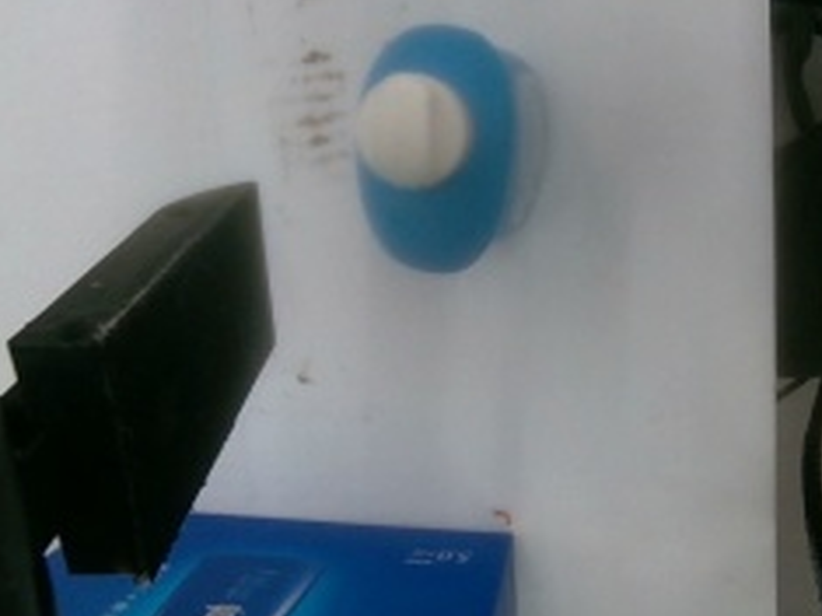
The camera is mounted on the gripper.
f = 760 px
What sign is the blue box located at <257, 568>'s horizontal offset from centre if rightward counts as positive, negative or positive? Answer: Negative
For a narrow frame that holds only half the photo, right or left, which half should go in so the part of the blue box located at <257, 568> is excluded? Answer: Right
